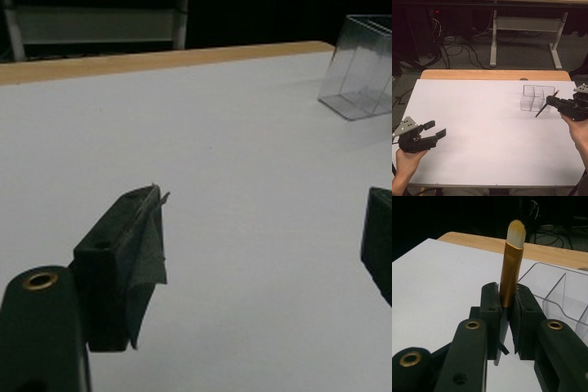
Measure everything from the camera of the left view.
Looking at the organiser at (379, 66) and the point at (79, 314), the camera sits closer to the point at (79, 314).
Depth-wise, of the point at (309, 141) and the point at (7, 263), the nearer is the point at (7, 263).
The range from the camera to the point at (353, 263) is 242 millimetres.
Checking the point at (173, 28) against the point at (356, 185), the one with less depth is the point at (356, 185).
